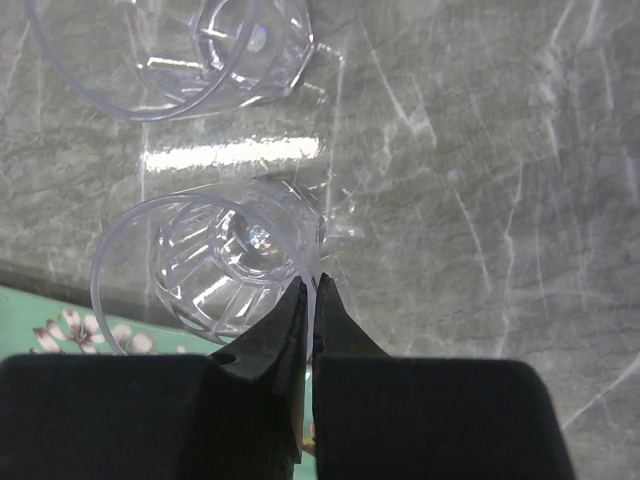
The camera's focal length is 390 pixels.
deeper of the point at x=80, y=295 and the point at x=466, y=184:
point at x=80, y=295
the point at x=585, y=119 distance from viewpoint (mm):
175
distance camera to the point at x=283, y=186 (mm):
217
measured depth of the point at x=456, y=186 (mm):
195
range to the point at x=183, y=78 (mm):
215
